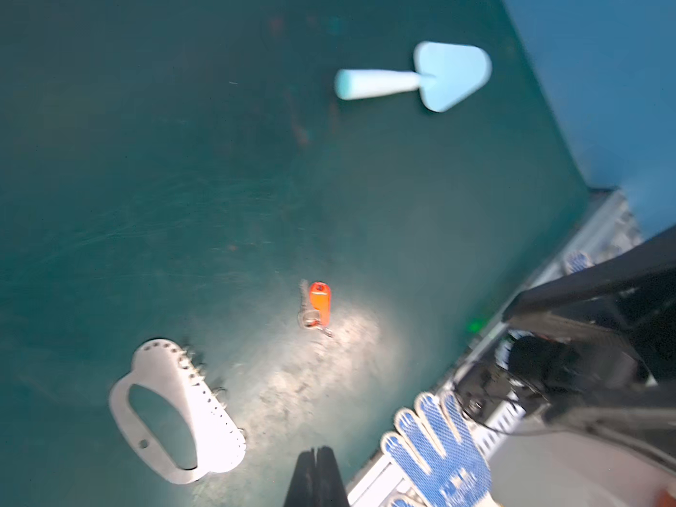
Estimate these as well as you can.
Comparing how far the light blue shovel at 423,76 and the surface at 223,154 are from the camera, the nearer is the surface at 223,154.
Judging by eye, the surface at 406,196 is 41cm from the camera.
The camera sees the surface at 64,339 at a depth of 26cm.
From the viewpoint of this photo, the surface at 134,288 is 29cm away.
The camera is separated from the surface at 432,396 by 41cm.
